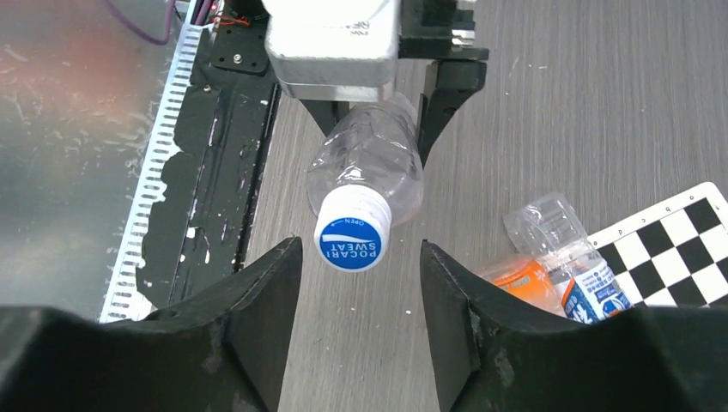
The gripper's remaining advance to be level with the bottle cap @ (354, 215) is 7 millimeters.
